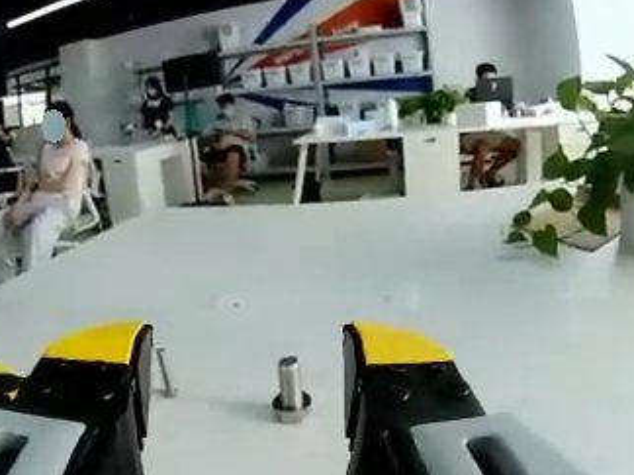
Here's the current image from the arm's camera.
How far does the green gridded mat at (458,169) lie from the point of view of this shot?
green gridded mat not found
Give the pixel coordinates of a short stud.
(290,389)
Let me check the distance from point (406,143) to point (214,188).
roughly 7.5 feet
